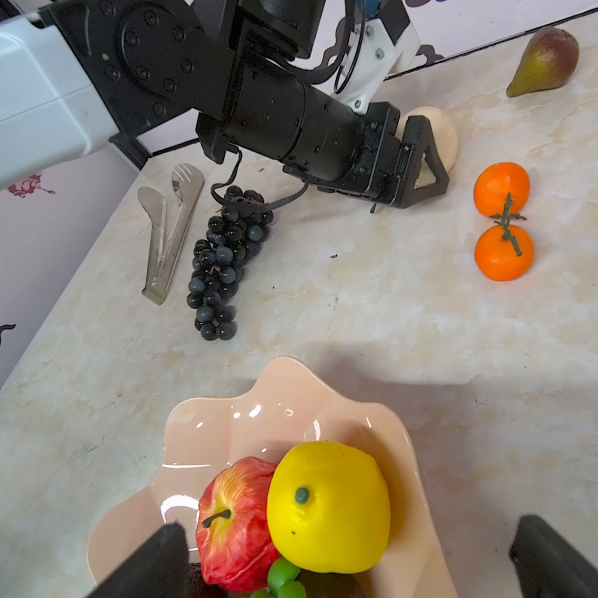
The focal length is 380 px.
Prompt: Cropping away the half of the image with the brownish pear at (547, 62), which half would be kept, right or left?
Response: left

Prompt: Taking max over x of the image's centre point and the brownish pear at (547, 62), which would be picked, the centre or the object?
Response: the object

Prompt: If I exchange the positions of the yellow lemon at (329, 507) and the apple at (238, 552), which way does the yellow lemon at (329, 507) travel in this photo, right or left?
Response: left

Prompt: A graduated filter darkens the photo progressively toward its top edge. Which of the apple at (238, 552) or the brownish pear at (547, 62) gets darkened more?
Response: the brownish pear

